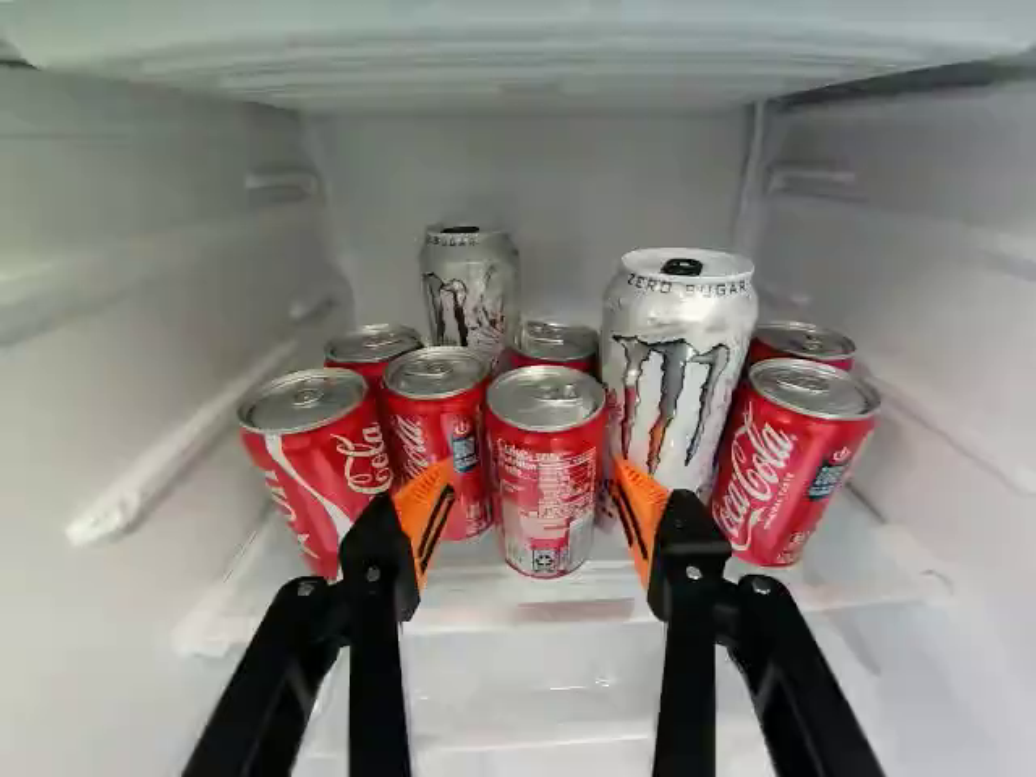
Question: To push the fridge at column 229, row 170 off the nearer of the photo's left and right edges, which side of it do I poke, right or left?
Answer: Right

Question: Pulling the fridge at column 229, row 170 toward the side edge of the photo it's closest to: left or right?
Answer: Left

